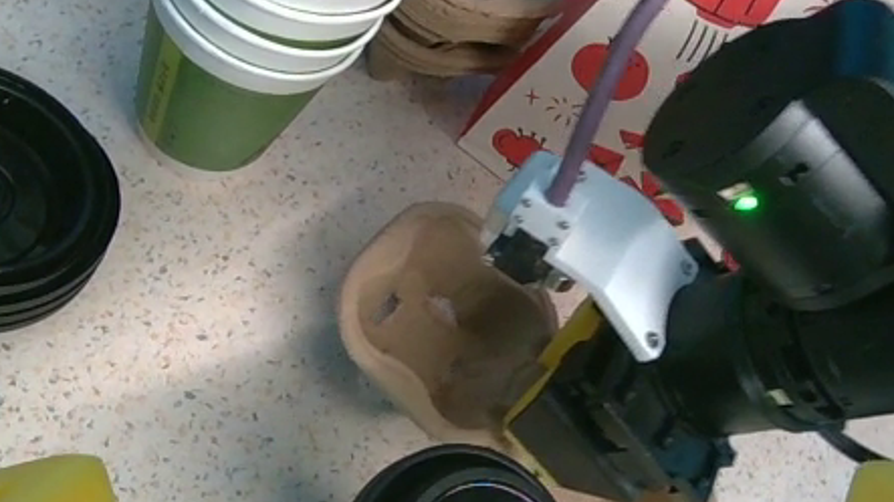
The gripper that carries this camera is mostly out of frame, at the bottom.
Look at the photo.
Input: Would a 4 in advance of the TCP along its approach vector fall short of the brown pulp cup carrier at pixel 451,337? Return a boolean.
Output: true
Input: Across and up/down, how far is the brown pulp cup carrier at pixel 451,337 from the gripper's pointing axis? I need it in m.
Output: left by 0.013 m and down by 0.156 m
